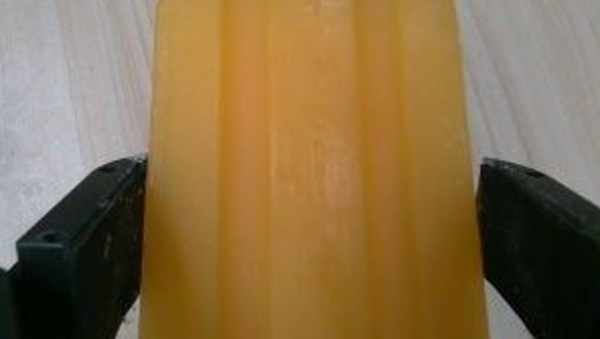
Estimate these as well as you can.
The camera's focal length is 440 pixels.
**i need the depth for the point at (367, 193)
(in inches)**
Its depth is about 3.1 inches.

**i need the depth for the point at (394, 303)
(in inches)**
Its depth is about 3.1 inches.

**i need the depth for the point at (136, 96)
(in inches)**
Its depth is about 7.0 inches.

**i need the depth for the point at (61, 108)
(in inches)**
Its depth is about 6.8 inches.

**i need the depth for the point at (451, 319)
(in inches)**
Its depth is about 3.1 inches.

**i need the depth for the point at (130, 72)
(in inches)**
Its depth is about 7.1 inches.

